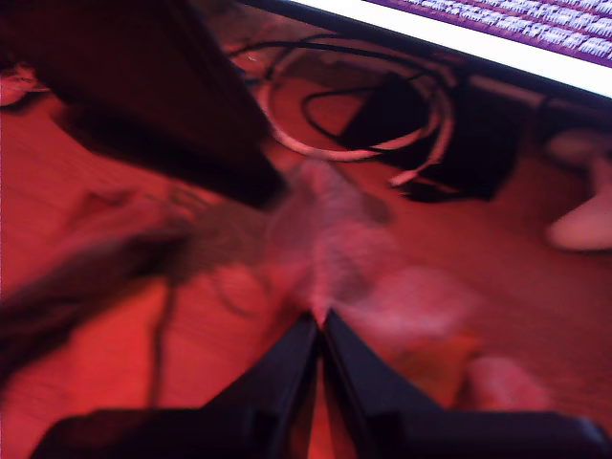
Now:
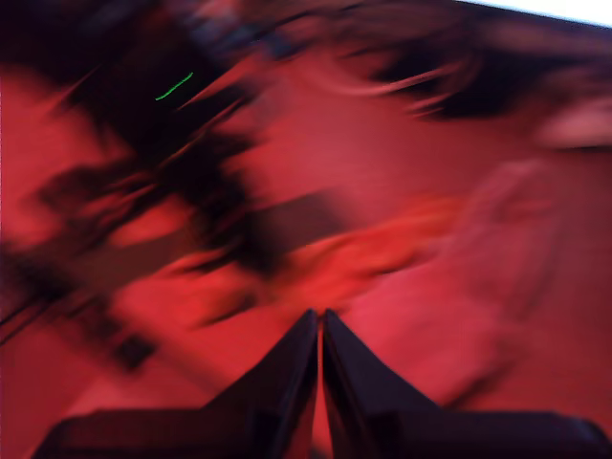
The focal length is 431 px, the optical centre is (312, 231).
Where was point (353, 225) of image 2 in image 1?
hidden
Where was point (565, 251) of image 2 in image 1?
hidden
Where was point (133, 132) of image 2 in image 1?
moved
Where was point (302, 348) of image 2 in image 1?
on the gripper
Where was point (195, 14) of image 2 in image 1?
moved
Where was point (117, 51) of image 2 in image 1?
moved
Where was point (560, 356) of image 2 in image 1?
out of view
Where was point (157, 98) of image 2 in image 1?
moved
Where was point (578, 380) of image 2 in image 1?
out of view
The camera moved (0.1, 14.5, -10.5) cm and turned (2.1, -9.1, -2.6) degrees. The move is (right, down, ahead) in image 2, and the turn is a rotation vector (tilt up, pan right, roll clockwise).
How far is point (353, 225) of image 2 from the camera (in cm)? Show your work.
Same point in image 1: hidden, so can't triangulate
Estimated depth ≈ 42.2 cm
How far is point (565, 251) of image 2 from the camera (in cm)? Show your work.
Same point in image 1: hidden, so can't triangulate
Estimated depth ≈ 38.1 cm
